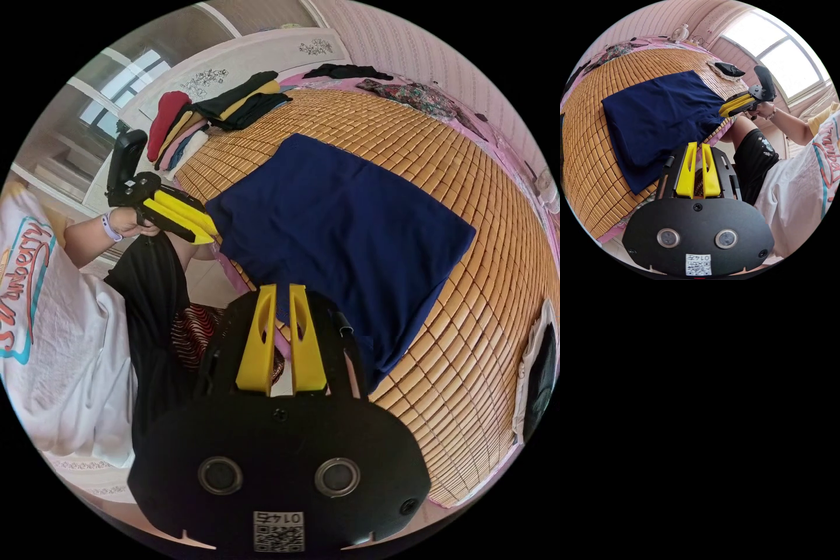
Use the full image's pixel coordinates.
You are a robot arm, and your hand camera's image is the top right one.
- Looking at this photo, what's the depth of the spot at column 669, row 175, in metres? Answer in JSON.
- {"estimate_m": 0.071}
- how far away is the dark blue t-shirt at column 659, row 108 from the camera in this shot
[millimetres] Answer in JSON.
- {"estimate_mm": 207}
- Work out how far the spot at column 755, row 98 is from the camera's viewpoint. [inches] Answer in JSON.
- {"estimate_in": 7.0}
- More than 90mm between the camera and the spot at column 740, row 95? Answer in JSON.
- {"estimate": true}
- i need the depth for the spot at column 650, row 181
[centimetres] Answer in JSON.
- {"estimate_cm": 15.2}
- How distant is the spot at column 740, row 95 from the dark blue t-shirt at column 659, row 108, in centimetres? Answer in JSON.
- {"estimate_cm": 24.1}
